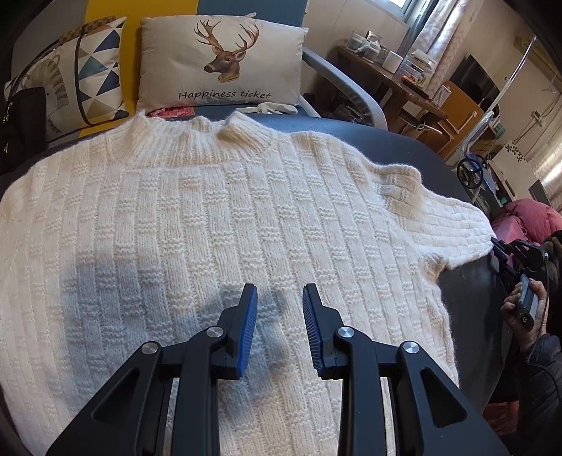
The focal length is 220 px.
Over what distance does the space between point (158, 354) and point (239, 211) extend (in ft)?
0.395

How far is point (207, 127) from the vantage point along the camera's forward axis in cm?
19.9

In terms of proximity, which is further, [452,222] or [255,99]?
[255,99]

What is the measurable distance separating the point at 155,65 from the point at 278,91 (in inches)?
14.89

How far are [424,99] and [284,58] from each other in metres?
0.703

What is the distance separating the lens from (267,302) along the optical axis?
137 mm

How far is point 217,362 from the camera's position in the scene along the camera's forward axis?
0.212ft

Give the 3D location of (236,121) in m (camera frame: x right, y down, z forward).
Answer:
(-0.044, -0.108, 0.198)

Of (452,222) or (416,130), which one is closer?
(452,222)

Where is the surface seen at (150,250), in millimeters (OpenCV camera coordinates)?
(-88, 15, 129)

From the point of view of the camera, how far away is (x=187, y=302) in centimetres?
12.1

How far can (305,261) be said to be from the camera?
159 mm

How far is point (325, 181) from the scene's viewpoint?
21.0 centimetres

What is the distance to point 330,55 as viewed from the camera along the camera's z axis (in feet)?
2.935

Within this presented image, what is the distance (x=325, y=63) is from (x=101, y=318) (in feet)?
2.621

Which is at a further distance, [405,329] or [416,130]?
[416,130]

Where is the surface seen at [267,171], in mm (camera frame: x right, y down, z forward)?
(-12, -52, 194)

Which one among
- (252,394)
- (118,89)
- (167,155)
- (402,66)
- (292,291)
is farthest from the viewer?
(402,66)

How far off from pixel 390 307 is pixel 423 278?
0.203ft

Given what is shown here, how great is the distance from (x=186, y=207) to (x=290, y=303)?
102 millimetres

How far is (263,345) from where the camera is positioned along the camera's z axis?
0.122 meters

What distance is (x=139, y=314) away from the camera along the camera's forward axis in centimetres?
10.7

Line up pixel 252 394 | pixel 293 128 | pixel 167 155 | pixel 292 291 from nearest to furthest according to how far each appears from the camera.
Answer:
pixel 252 394, pixel 292 291, pixel 167 155, pixel 293 128
